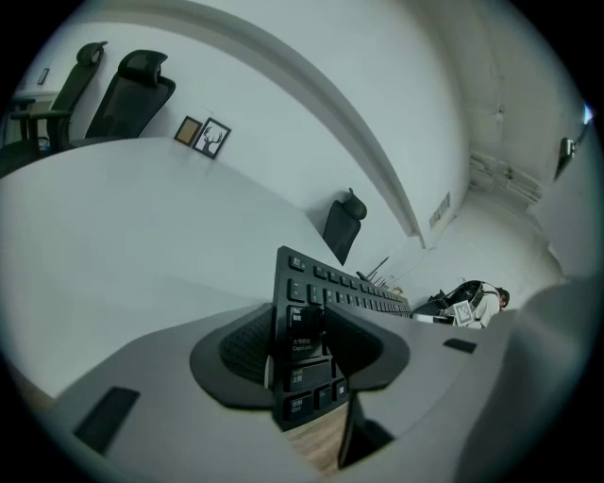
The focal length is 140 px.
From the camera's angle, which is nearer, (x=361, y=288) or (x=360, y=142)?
(x=361, y=288)

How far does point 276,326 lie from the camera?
8.7cm

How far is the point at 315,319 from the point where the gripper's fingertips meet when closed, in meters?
0.013

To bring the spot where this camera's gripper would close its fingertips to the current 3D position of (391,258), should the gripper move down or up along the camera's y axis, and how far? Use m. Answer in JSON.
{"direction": "down", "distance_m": 0.220}

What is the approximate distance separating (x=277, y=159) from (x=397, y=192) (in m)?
1.086

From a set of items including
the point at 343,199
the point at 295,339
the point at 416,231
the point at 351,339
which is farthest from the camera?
the point at 416,231

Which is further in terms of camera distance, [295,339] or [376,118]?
[376,118]

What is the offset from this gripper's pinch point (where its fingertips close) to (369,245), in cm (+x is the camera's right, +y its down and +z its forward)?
(73.3, 1.6, 134.1)

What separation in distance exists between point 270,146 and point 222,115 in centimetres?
30.3

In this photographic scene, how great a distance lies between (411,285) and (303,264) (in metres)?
2.695

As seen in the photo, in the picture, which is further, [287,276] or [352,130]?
[352,130]

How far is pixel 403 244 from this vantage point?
5.489ft

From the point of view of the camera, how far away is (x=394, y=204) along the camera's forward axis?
3.934ft

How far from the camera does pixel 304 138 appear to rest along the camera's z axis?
713mm

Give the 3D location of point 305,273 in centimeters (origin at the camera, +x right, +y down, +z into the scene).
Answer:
(0.4, 2.7, 11.3)

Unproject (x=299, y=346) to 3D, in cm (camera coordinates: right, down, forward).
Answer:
(-0.1, 7.8, 8.9)

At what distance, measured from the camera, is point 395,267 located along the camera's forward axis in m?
1.976

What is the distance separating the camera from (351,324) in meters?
0.069

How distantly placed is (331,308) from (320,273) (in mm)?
34

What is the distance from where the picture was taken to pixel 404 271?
2120mm

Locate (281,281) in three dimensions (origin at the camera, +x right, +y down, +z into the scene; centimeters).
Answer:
(-1.4, 3.1, 10.2)

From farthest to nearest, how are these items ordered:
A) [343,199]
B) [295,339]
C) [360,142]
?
1. [343,199]
2. [360,142]
3. [295,339]

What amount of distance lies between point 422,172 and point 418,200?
0.957ft

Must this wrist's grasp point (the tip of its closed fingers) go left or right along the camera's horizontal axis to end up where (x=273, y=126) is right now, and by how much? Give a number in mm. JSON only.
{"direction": "left", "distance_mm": 155}

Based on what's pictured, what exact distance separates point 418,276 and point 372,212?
172.3 cm

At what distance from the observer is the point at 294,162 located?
0.788 m

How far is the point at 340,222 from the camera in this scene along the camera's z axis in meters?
0.925
